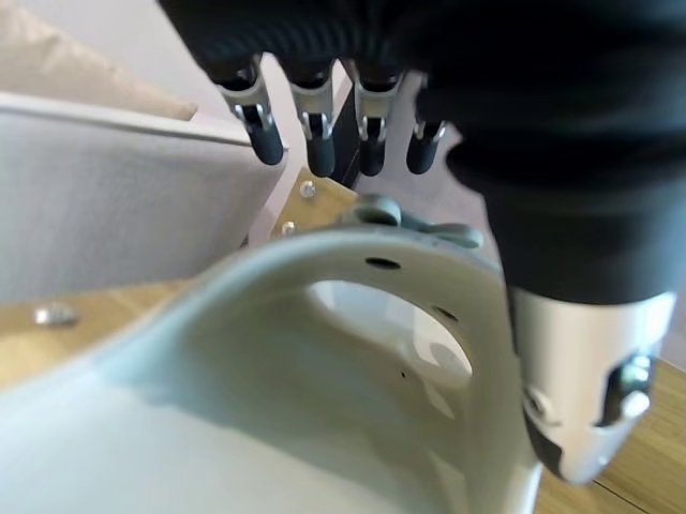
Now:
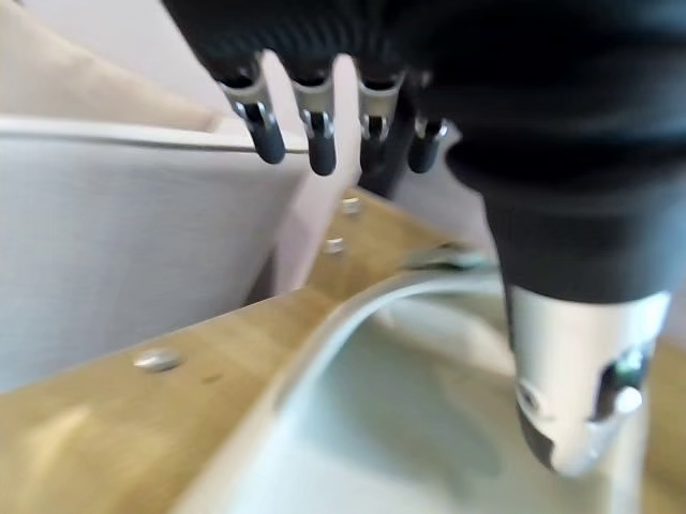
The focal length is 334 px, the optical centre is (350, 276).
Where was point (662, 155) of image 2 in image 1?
on the gripper
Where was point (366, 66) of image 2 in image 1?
on the gripper
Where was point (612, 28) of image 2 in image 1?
on the gripper
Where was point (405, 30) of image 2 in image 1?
on the gripper
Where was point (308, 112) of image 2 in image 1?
on the gripper
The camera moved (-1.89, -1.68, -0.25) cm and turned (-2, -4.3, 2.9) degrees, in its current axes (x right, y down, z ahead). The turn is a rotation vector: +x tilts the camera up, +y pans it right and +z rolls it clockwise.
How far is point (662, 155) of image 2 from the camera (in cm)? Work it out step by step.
Same point in image 1: it moves with the camera, so can't triangulate
Estimated depth ≈ 5.1 cm
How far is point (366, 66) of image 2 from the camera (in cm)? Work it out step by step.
Same point in image 1: it moves with the camera, so can't triangulate
Estimated depth ≈ 11.7 cm
